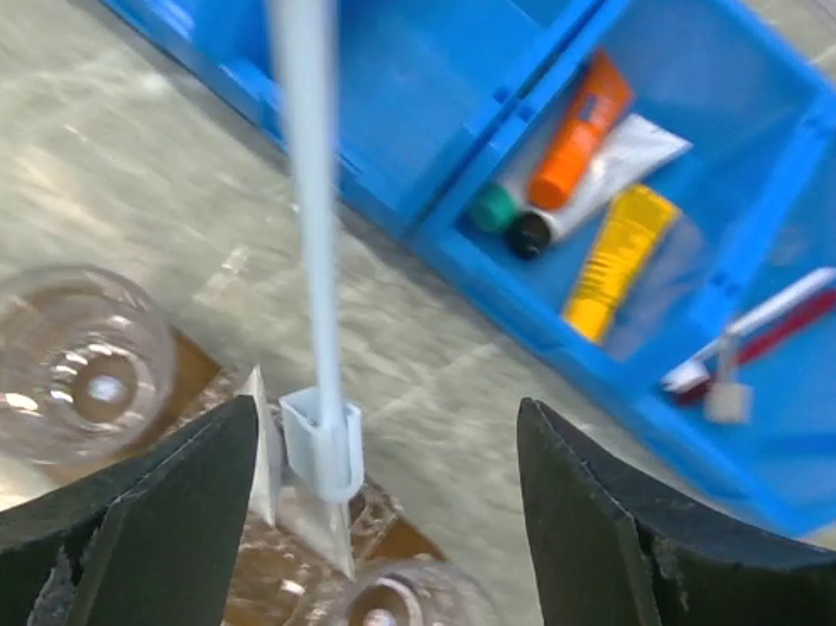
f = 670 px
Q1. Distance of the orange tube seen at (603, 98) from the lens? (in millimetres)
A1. 463 mm

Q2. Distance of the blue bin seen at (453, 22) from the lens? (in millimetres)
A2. 486 mm

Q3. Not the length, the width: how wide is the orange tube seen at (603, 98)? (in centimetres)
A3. 2.9 cm

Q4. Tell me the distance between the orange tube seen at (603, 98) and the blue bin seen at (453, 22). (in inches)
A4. 4.9 in

